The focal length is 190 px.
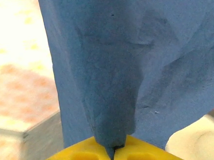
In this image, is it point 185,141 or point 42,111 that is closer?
point 185,141

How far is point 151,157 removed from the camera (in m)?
0.07

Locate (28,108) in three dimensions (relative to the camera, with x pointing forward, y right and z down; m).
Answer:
(0.850, -0.340, 0.122)

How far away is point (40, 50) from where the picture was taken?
0.59 metres

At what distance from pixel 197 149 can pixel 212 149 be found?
0.02 meters

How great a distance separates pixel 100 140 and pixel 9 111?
2.909 ft

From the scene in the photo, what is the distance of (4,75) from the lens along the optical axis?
0.66 metres

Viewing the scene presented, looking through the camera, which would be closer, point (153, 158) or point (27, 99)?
point (153, 158)

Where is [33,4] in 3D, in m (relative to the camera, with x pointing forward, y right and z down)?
(0.465, -0.180, -0.185)

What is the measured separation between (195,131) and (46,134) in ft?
2.34

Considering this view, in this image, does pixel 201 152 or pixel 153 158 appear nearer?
pixel 153 158

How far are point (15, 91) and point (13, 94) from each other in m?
0.02

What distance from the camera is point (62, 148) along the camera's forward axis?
2.459 ft

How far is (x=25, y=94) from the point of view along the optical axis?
0.76 meters

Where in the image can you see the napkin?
[141, 43]

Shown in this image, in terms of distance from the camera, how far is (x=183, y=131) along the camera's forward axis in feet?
0.97

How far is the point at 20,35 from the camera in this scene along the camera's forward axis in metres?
0.54

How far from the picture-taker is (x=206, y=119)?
0.921 feet
